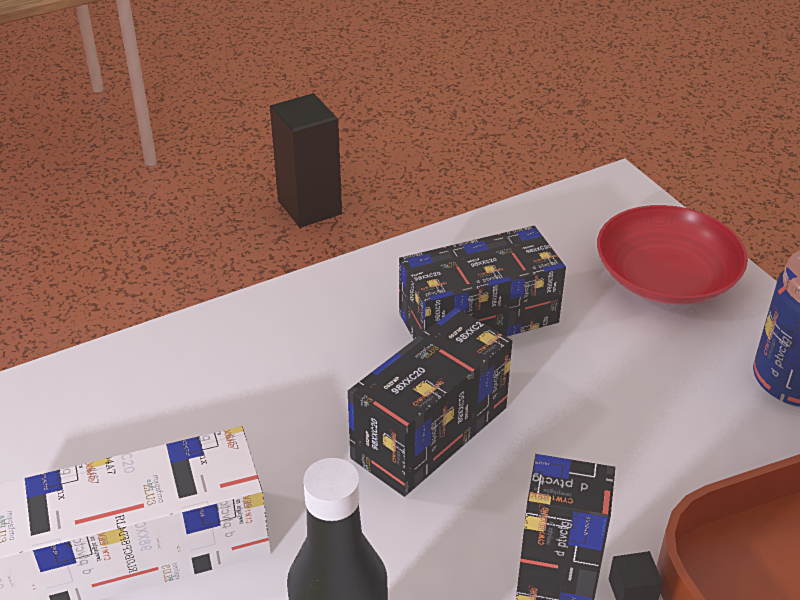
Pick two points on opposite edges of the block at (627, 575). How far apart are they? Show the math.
Actual size ≈ 3.6 cm
Endpoints: (609, 575), (659, 575)
Apparent size = 659 - 609 = 50 px
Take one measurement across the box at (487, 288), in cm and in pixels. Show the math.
Actual size ≈ 15.5 cm
Endpoints: (399, 309), (565, 270)
Apparent size = √((565 - 399)² + (309 - 270)²) = 171 px
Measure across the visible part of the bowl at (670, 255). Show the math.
Actual size ≈ 13.8 cm
Endpoints: (599, 255), (746, 255)
Apparent size = 746 - 599 = 147 px
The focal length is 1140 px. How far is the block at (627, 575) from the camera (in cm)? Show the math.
Depth = focal length × actual size / apparent size = 1140 × 3.6 / 50 = 82.1 cm
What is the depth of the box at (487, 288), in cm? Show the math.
Depth = focal length × actual size / apparent size = 1140 × 15.5 / 171 = 103.3 cm
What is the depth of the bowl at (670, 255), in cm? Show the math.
Depth = focal length × actual size / apparent size = 1140 × 13.8 / 147 = 107.0 cm
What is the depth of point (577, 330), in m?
1.044
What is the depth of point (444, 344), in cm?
91.2
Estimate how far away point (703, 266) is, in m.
1.106
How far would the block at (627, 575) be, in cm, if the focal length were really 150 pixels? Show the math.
Depth = focal length × actual size / apparent size = 150 × 3.6 / 50 = 10.8 cm
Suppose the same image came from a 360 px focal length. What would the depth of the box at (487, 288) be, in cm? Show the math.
Depth = focal length × actual size / apparent size = 360 × 15.5 / 171 = 32.6 cm
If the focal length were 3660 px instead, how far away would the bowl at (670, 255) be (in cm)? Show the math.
Depth = focal length × actual size / apparent size = 3660 × 13.8 / 147 = 343.6 cm
